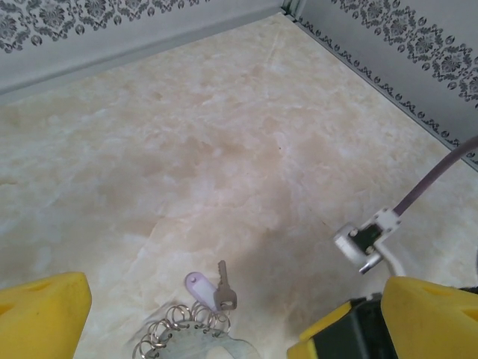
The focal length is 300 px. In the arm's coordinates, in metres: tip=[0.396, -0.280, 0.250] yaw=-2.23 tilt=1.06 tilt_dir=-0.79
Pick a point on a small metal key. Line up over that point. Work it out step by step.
Small metal key: pixel (225, 295)
Going straight down, the gripper lands at: (181, 347)
Gap right in the picture ≈ 0.041 m
Gap up in the picture ≈ 0.050 m
Picture right, in the arm's axes = (cos(yaw), sin(yaw)) = (cos(-2.23), sin(-2.23)) = (-0.612, -0.790)
Picture up, in the arm's axes = (-sin(yaw), cos(yaw)) = (0.790, -0.612)
Move = gap right × picture right + gap up × picture up = 0.041 × (-0.612, -0.790) + 0.050 × (0.790, -0.612) = (0.014, -0.063) m
New position = tip + move = (0.396, -0.280) + (0.014, -0.063) = (0.410, -0.343) m
Distance to move = √(0.014² + (-0.063)²) = 0.065 m
Lined up before the move (within 0.02 m)? 0.065 ≥ 0.02, so no
